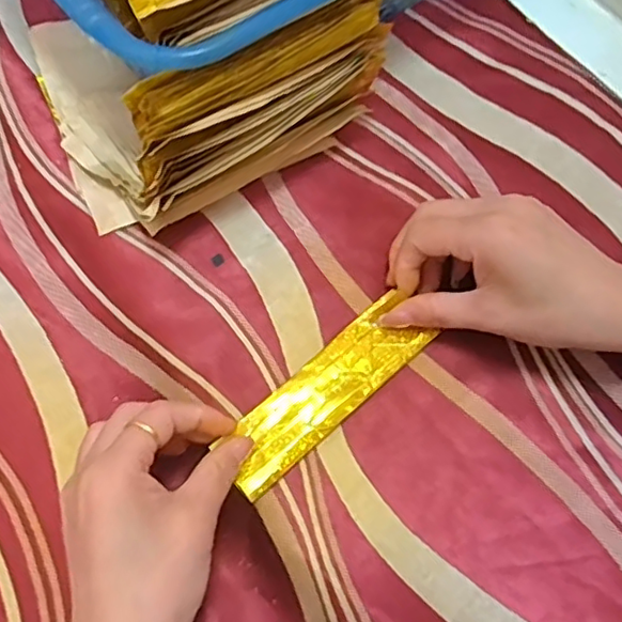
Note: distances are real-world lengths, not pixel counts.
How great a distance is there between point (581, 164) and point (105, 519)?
13.03 inches

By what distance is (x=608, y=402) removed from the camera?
32.7 centimetres

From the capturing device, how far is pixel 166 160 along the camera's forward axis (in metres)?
0.310

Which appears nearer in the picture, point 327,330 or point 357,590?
point 357,590

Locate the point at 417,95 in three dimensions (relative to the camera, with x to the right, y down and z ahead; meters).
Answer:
(0.068, -0.138, 0.407)

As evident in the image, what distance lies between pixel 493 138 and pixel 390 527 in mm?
241

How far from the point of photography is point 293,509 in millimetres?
306

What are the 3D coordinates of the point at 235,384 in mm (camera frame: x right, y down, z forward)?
(-39, 38, 331)

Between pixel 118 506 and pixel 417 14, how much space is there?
0.369 m

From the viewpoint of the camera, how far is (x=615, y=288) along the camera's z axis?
0.291 m

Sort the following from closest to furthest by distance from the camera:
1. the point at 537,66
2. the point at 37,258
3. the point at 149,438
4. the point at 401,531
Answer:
1. the point at 149,438
2. the point at 401,531
3. the point at 37,258
4. the point at 537,66

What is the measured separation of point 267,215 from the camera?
37.1 centimetres

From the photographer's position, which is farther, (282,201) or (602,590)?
(282,201)

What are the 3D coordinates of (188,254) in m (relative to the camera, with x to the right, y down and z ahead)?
(-0.069, -0.032, 0.359)

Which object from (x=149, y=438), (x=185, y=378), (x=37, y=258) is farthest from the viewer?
(x=37, y=258)

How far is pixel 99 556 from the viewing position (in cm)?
24.3

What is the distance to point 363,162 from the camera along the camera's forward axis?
38.8 cm

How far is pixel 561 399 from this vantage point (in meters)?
0.327

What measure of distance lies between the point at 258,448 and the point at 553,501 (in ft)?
0.481

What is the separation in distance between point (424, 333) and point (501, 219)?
0.072 meters

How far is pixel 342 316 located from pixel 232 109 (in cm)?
12.3

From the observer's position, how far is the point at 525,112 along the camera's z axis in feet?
1.318
